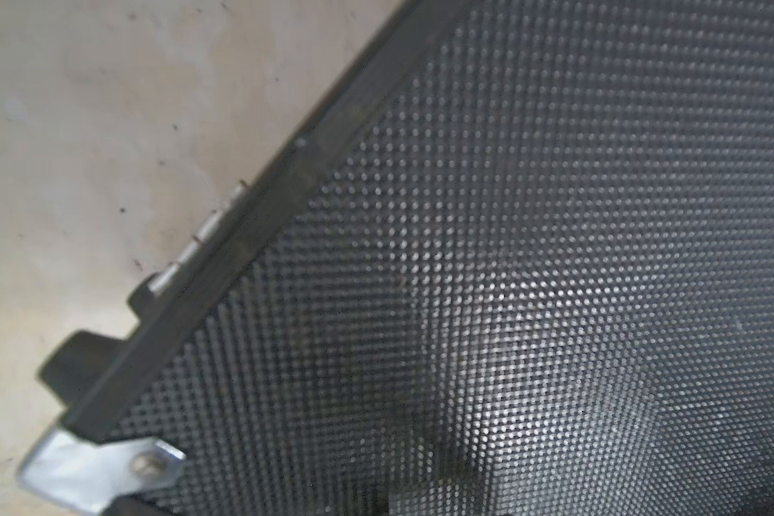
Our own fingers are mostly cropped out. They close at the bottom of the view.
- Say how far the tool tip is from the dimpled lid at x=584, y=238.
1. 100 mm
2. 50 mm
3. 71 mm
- 3. 71 mm
